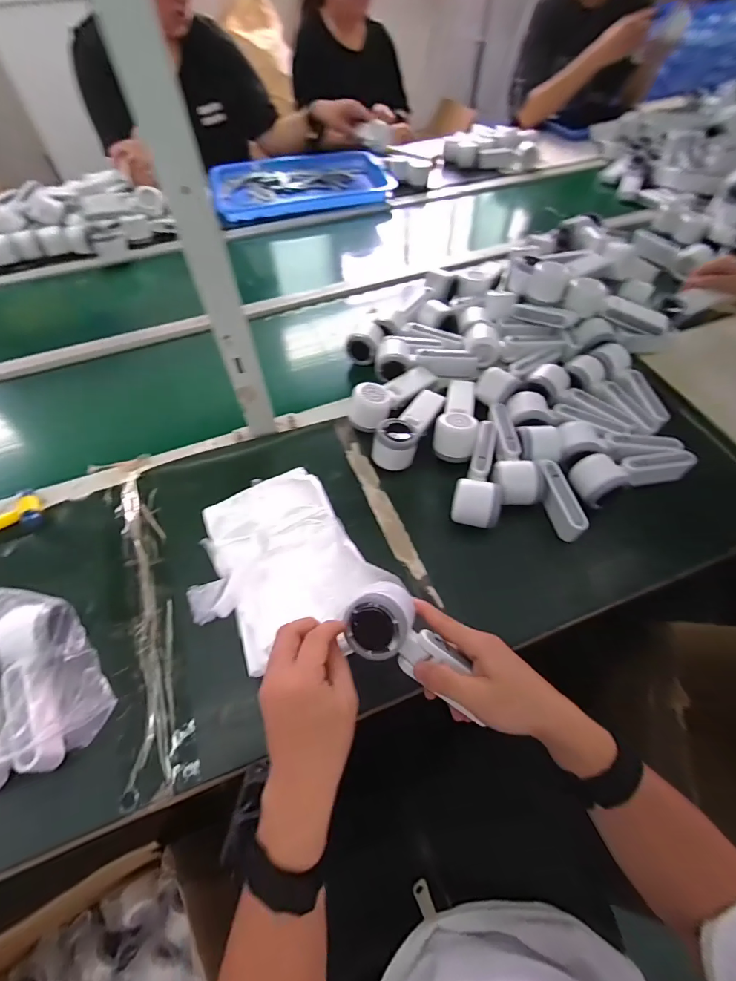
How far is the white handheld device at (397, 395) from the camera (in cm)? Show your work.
Edges: (351, 425), (423, 368)
True span ≈ 14.3 cm
Span in the image = √((423 - 351)² + (425 - 368)²) = 92 px
Focal length ≈ 430 px
Distance from the camera = focal length × true span / span in the image = 430 × 14.3 / 92 = 66.8 cm
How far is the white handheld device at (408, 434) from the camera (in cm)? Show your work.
Edges: (426, 389), (382, 469)
True span ≈ 13.5 cm
Span in the image = √((426 - 382)² + (469 - 389)²) = 91 px
Distance from the camera = focal length × true span / span in the image = 430 × 13.5 / 91 = 63.8 cm
